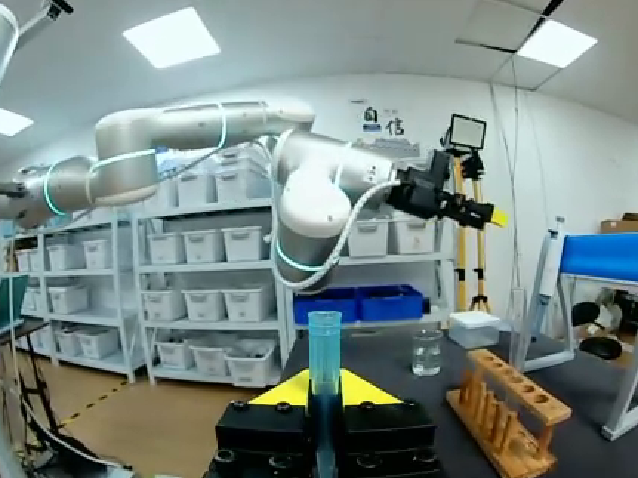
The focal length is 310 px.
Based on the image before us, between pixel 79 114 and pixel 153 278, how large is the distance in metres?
2.144

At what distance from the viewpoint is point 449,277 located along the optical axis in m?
2.399

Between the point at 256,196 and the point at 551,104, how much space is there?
3.232 m

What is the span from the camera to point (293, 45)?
2173 millimetres

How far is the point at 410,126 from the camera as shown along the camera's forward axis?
2.573m

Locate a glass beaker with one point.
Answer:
(425, 349)

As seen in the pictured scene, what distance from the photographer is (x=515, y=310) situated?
0.312 metres

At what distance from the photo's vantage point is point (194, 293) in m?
2.083

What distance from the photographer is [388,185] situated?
1.487 ft

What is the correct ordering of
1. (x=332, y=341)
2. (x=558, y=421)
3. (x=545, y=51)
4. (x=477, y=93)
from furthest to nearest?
(x=477, y=93)
(x=545, y=51)
(x=558, y=421)
(x=332, y=341)

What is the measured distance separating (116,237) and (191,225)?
2.267 ft

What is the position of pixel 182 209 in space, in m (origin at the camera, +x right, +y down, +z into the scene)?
(-0.992, -0.226, 2.125)

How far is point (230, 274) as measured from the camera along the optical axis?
8.418ft

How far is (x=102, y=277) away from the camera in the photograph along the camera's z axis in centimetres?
267.8

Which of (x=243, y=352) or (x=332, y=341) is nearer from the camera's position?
(x=332, y=341)

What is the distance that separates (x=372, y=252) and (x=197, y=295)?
124.9cm

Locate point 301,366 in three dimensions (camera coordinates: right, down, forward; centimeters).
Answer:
(-4.2, 29.1, 67.4)

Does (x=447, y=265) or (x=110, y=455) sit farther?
(x=447, y=265)
